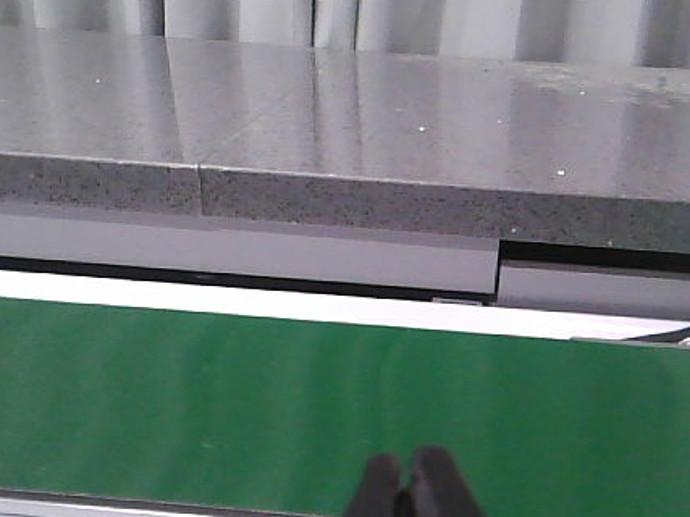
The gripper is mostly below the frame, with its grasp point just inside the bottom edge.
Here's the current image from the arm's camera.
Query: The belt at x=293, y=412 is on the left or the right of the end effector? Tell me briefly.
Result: Left, that's it.
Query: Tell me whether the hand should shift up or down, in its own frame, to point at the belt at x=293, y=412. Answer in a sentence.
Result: Move down.
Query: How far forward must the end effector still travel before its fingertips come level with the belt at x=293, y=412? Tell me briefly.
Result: 20.5 cm more.
